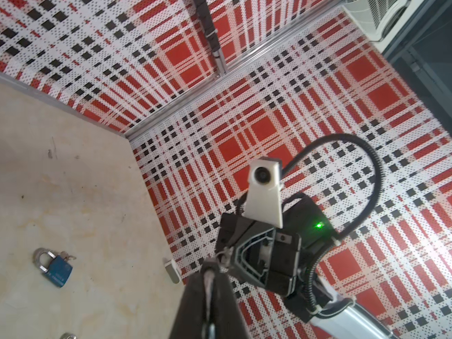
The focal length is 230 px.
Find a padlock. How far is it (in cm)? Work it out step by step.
Pixel: (57, 271)
Edges: (34, 254), (70, 273)
Span in pixels = √((70 - 34)² + (273 - 254)²) = 41 px
Real span ≈ 6.4 cm
Depth = focal length × real span / span in pixels = 230 × 6.4 / 41 = 35.9 cm
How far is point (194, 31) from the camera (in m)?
0.673
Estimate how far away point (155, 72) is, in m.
0.749
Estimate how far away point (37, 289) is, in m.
0.351
